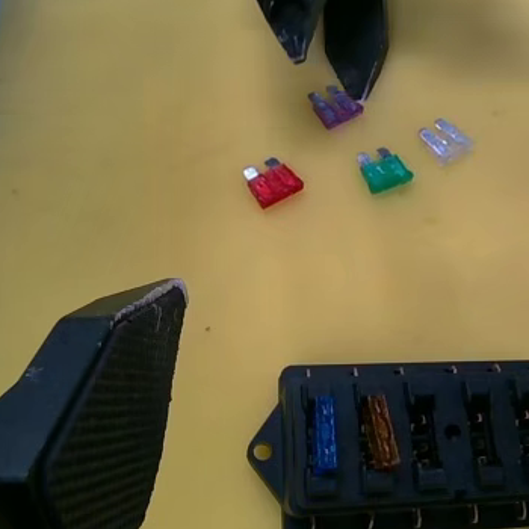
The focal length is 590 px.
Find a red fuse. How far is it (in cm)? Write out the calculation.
Pixel: (278, 183)
Edges: (252, 190), (291, 170)
Size in pixels = √((291 − 252)² + (190 − 170)²) = 44 px
True size ≈ 1.7 cm
Depth = focal length × true size / size in pixels = 590 × 1.7 / 44 = 22.8 cm
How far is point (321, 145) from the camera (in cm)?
23.8
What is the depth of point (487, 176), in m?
0.250
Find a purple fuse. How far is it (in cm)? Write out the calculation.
Pixel: (342, 108)
Edges: (315, 113), (349, 98)
Size in pixels = √((349 − 315)² + (113 − 98)²) = 37 px
True size ≈ 1.6 cm
Depth = focal length × true size / size in pixels = 590 × 1.6 / 37 = 25.5 cm
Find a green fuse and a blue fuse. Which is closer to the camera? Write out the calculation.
Green fuse: pixel (386, 173), depth ≈ 22.9 cm
Blue fuse: pixel (325, 436), depth ≈ 15.9 cm
Comparison: 15.9 < 22.9
Answer: blue fuse
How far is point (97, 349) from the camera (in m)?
0.070
